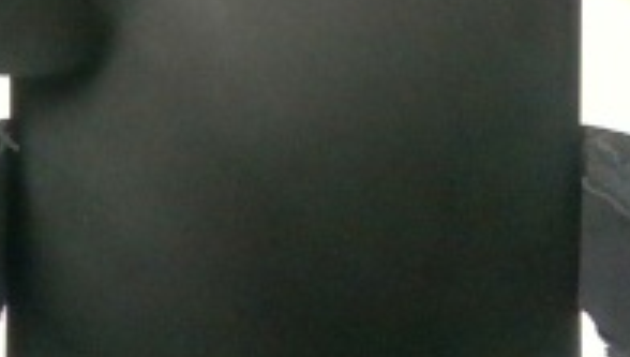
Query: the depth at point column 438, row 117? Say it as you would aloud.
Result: Eight centimetres.
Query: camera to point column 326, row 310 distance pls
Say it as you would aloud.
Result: Nine centimetres.
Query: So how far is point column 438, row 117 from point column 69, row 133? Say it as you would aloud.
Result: Four centimetres.
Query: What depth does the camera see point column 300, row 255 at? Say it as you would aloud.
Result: Eight centimetres.
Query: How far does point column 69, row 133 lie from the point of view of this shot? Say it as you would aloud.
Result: Eight centimetres.
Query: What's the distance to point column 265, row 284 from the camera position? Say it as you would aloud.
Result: Eight centimetres.
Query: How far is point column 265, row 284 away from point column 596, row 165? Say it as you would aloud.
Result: Four centimetres.
